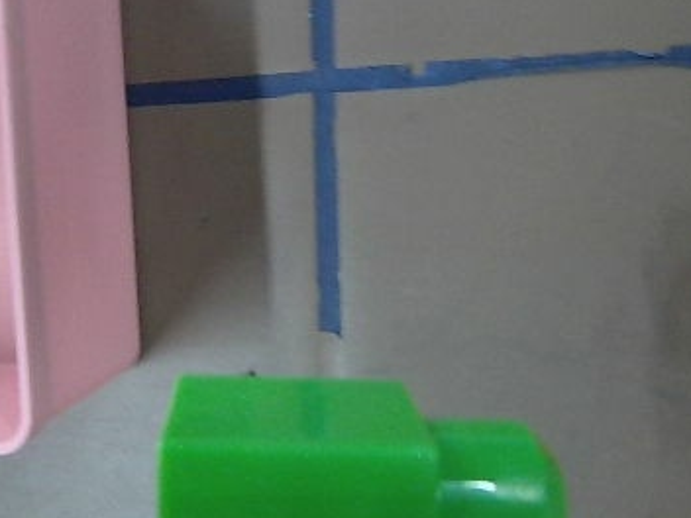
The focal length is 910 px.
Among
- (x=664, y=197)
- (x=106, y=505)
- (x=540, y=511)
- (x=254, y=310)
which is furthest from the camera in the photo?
(x=106, y=505)

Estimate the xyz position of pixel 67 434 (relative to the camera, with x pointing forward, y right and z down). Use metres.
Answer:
(0.416, -0.129, 0.082)

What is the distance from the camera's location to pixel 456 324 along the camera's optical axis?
36.9 centimetres

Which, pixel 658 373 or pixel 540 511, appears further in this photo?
pixel 658 373

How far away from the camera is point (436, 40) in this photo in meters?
0.362

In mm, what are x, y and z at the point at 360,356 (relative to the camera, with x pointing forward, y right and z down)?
(380, 6, 40)

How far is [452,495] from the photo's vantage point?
5.26 inches

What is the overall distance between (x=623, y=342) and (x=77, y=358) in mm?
206

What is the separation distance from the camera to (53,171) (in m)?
0.323

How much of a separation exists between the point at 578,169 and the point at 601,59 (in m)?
0.042

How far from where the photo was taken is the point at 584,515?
0.364 meters

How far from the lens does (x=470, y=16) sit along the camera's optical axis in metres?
0.358

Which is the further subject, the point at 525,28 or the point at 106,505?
the point at 106,505

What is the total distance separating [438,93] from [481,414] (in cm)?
12.9

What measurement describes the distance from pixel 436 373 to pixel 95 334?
5.41 inches

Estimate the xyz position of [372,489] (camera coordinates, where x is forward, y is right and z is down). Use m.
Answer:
(0.126, 0.004, 0.032)

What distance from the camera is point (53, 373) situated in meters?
0.317

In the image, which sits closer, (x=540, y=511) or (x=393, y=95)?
(x=540, y=511)

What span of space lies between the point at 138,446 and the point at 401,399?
289 mm

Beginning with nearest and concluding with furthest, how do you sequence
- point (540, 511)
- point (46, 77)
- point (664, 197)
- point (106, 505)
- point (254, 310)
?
point (540, 511)
point (46, 77)
point (664, 197)
point (254, 310)
point (106, 505)

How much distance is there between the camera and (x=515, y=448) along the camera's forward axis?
0.460 ft

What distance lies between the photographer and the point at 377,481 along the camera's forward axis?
0.126 metres

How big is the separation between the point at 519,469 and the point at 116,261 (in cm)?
27.0
